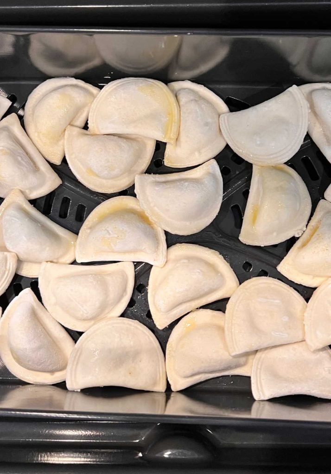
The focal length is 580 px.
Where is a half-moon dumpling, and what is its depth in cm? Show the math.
Location: (117, 357)
Edge pixels: (70, 358), (163, 357)
Span in the image = √((163 − 70)² + (358 − 357)²) = 93 px
Real span ≈ 7.1 cm
Distance from the camera = focal length × real span ÷ span in the image = 580 × 7.1 ÷ 93 = 44.3 cm
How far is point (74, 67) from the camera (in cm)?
44.9
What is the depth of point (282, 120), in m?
0.448
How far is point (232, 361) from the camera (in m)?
0.444
